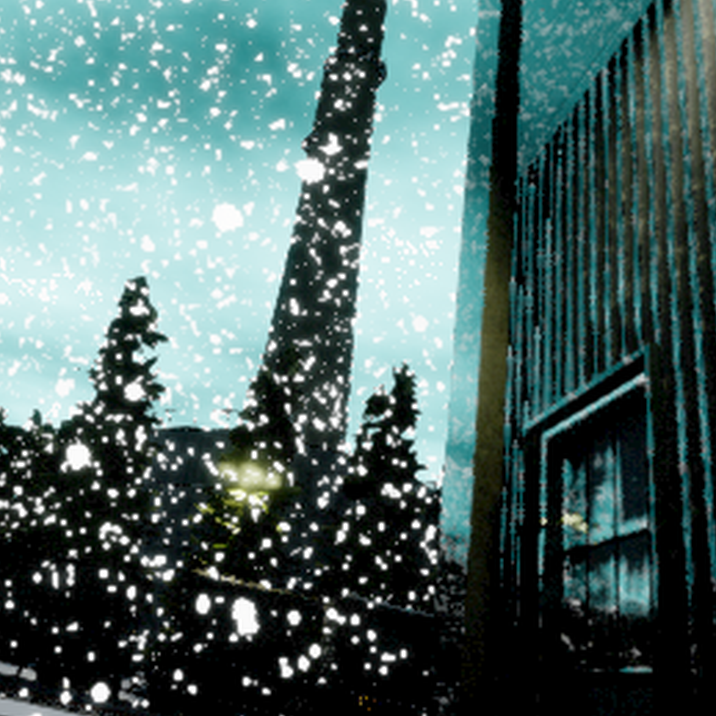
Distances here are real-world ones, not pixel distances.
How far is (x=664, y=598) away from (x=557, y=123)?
10.9 feet

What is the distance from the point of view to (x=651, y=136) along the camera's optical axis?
15.4 feet

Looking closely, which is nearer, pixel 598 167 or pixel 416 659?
pixel 598 167

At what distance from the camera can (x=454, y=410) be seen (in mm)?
6800

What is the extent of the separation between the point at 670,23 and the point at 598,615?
2.98 m

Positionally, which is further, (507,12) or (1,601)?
(1,601)

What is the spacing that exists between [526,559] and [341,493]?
43.6 m

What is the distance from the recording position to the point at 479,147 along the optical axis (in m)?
7.31

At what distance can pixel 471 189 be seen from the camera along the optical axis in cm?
736

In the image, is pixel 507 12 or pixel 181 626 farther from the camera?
pixel 181 626

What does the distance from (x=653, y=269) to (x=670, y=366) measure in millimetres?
521

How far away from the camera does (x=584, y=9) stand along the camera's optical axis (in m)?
5.92

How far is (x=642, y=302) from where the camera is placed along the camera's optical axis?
14.9 feet

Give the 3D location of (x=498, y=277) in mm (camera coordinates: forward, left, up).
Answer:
(6598, -965, 635)

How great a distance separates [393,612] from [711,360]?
1173 inches

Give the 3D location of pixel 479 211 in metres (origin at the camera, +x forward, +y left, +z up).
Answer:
(6.99, -0.90, 1.18)

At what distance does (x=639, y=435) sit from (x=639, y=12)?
7.57 ft

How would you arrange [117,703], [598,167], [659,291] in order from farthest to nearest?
1. [117,703]
2. [598,167]
3. [659,291]

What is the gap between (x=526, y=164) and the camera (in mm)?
6674

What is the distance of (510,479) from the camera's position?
6.03 meters

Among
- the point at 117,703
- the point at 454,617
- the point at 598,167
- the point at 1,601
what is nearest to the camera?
the point at 598,167

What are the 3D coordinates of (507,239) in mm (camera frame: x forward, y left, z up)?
(6713, -1053, 929)

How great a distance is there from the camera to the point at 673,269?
14.1 feet
